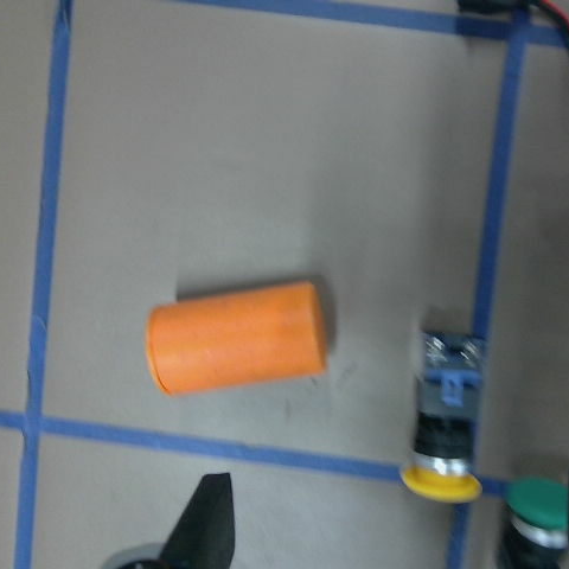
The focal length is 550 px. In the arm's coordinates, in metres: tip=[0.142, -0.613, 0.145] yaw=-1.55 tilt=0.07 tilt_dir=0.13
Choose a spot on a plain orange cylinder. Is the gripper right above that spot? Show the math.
Plain orange cylinder: pixel (263, 334)
Where the gripper would land: (379, 379)
Offset right in the image ~ -0.055 m
Offset up in the image ~ 0.031 m
Image right, in the arm's axes = (cos(yaw), sin(yaw)) = (cos(-1.55), sin(-1.55)) = (0.021, -1.000)
Image up, in the arm's axes = (-sin(yaw), cos(yaw)) = (1.000, 0.021)
Move = offset right * image right + offset up * image up = -0.055 * (0.021, -1.000) + 0.031 * (1.000, 0.021) = (0.030, 0.056) m
New position = tip + move = (0.142, -0.613) + (0.030, 0.056) = (0.172, -0.557) m
Length of the move = sqrt(0.030**2 + 0.056**2) = 0.064 m
Lined up (within 0.02 m)? 0.064 >= 0.02, so no
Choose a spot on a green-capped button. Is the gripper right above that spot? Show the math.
Green-capped button: pixel (537, 500)
Where the gripper would land: (379, 379)
Offset right in the image ~ 0.076 m
Offset up in the image ~ -0.056 m
Image right, in the arm's axes = (cos(yaw), sin(yaw)) = (cos(-1.55), sin(-1.55)) = (0.021, -1.000)
Image up, in the arm's axes = (-sin(yaw), cos(yaw)) = (1.000, 0.021)
Move = offset right * image right + offset up * image up = 0.076 * (0.021, -1.000) + (-0.056) * (1.000, 0.021) = (-0.054, -0.077) m
New position = tip + move = (0.142, -0.613) + (-0.054, -0.077) = (0.088, -0.690) m
Length of the move = sqrt((-0.054)**2 + (-0.077)**2) = 0.094 m
Lined up (within 0.02 m)? 0.094 >= 0.02, so no
